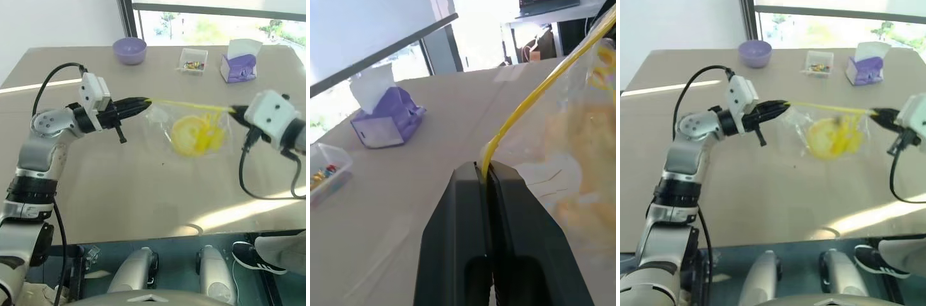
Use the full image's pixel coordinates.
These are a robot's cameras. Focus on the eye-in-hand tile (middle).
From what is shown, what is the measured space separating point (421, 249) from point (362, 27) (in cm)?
96.5

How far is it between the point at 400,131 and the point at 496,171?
41.2 centimetres

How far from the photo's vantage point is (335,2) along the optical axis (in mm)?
800

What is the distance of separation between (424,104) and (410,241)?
1.218 feet

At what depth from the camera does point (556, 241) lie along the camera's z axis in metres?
0.062

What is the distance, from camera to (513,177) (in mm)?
79

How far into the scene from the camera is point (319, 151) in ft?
1.568

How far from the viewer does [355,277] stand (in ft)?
0.918

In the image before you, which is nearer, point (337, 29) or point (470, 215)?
point (470, 215)

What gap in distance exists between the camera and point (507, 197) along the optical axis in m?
0.072

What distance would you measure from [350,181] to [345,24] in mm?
610

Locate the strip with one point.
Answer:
(540, 93)

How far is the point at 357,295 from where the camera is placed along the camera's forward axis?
0.857 feet

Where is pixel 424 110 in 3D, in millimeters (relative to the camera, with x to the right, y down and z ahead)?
(-76, -83, 558)

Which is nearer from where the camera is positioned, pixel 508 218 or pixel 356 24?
pixel 508 218

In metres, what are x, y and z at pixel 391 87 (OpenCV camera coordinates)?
(-0.134, -0.121, 0.517)

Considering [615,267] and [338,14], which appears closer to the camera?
[615,267]

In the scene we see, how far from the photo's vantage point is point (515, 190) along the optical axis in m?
0.074
